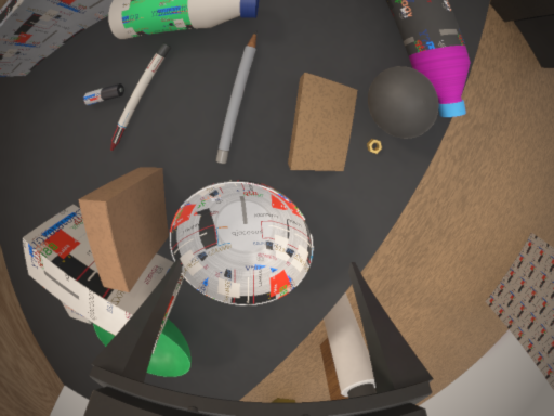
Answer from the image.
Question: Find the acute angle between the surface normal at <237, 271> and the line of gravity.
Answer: 48°.

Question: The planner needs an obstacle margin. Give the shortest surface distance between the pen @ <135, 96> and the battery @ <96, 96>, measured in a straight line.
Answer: 1.2 cm.

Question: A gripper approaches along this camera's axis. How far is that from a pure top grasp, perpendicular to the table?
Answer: 22°.

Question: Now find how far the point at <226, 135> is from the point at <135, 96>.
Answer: 10.5 cm.

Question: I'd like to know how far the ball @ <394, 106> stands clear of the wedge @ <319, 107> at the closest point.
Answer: 1.4 cm.

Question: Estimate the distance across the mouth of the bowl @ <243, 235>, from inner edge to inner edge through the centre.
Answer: 12.6 cm.

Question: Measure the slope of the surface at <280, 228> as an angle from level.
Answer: 41°.

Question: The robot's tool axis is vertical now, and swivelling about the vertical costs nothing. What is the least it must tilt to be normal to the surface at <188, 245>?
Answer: 59°.

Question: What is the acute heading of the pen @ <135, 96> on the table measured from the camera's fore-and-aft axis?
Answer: 42°.

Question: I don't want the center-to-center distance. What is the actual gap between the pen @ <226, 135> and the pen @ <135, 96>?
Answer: 7.3 cm.

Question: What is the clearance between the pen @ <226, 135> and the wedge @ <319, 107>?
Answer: 4.7 cm.

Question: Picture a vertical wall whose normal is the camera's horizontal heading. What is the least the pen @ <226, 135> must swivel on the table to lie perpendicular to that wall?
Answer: 20°.

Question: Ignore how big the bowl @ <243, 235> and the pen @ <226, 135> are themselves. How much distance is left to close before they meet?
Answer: 2.6 cm.

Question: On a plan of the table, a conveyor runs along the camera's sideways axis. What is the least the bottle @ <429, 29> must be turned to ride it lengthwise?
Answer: 69°.

